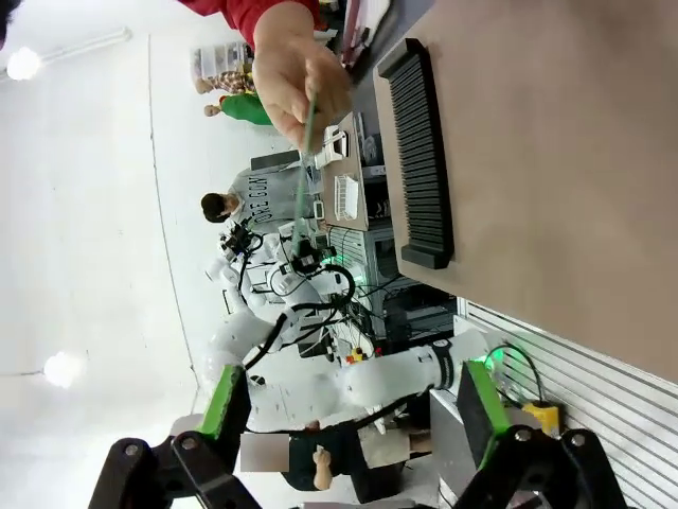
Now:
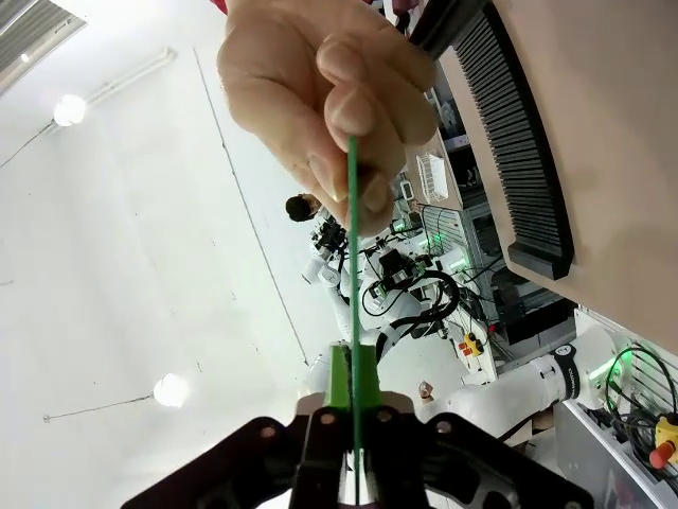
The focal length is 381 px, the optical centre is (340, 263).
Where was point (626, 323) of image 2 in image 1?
[491, 305]
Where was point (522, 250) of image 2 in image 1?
[412, 249]
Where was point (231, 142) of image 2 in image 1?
[159, 135]
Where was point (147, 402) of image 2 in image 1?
[36, 378]
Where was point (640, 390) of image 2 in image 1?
[510, 385]
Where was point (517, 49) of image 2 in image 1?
[437, 89]
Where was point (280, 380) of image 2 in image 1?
[165, 380]
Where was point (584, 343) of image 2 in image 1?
[460, 340]
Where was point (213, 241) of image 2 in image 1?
[122, 229]
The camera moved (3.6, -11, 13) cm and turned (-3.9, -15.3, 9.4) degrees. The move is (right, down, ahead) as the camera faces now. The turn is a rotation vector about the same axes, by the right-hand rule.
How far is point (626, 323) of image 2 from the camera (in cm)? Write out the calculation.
Match in image 1: (491, 305)
Lens distortion: too large to triangulate
Depth ≈ 42.9 cm
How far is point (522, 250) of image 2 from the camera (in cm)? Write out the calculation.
Match in image 1: (412, 249)
Lens distortion: too large to triangulate
Depth ≈ 65.4 cm
